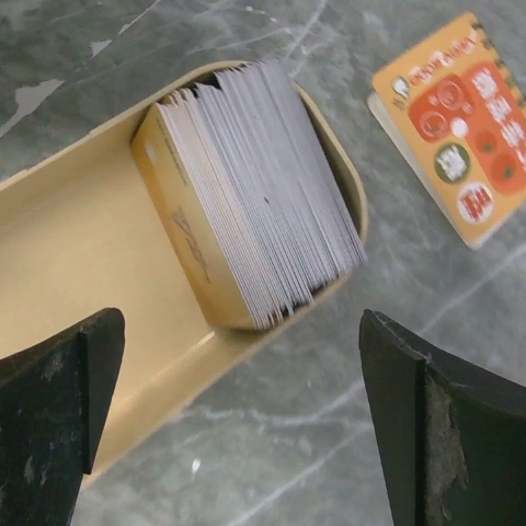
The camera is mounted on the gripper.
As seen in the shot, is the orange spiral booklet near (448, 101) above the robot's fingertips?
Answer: yes
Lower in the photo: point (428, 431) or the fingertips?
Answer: point (428, 431)
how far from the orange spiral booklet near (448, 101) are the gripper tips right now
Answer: ~0.181m
